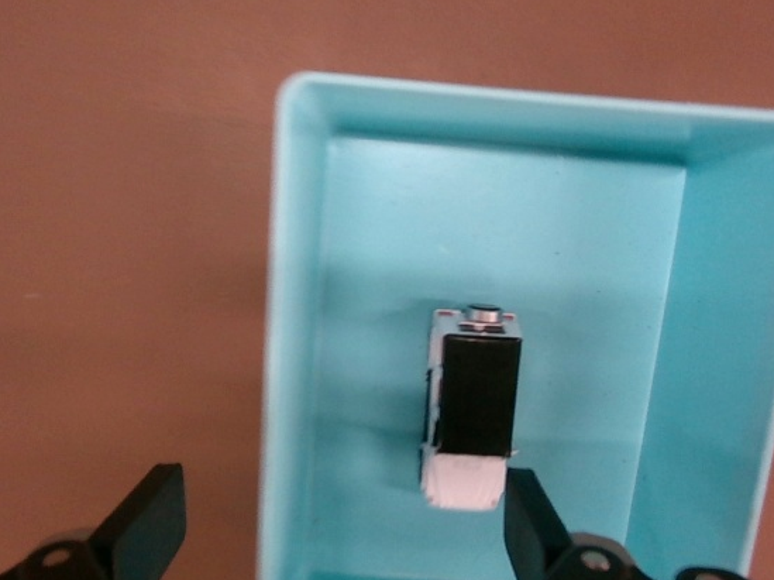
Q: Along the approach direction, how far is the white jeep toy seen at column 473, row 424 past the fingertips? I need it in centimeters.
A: approx. 13.4 centimeters
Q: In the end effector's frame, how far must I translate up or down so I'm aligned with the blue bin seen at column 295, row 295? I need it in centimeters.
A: up: 4.0 centimeters
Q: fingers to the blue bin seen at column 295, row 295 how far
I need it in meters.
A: approx. 0.132 meters
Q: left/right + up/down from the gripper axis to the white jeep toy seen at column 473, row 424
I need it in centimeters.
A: right: 6.0 centimeters; down: 3.4 centimeters
